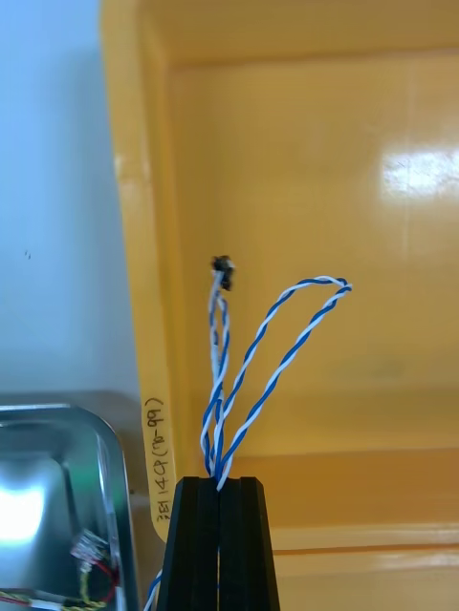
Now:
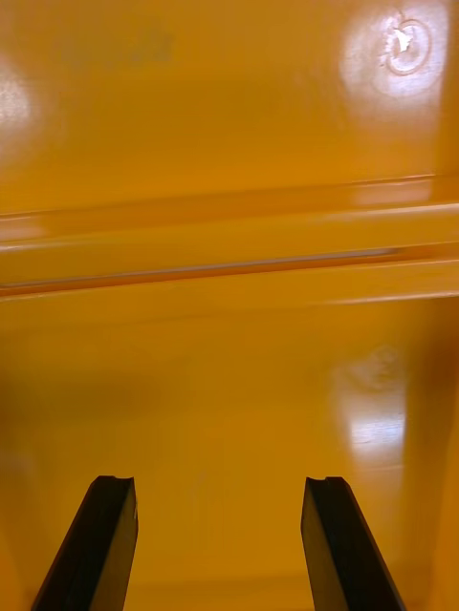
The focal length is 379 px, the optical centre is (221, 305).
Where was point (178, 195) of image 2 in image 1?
[387, 450]
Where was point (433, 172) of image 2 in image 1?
out of view
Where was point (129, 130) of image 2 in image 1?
[364, 413]
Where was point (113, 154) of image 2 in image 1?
[350, 425]
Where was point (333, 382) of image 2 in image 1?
out of view
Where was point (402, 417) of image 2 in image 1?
out of view
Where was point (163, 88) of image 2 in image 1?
[390, 392]
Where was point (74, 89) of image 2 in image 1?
[334, 390]
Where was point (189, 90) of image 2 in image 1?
[406, 393]
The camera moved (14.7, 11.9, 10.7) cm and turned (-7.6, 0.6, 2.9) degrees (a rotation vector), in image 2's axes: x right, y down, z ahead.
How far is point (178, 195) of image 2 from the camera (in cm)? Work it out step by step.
Match in image 1: (387, 450)
Lens distortion: small
With the camera's turn undone = (387, 450) rotated by (7.6, -0.6, -2.9) degrees = (382, 386)
Shift in x = 382 - 178 = 204 px
Pixels from centre = 382 - 221 = 161 px
Depth = (focal length · move right - pixels from centre · move ahead) / shift = (379 · 14.7 - 161 · 10.7) / 204 = (5571.3 - 1722.7) / 204 = 3848.6 / 204 = 18.9 cm
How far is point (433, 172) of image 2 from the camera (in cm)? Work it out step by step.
Match in image 1: out of view, so can't triangulate
Depth by eye ≈ 18.4 cm
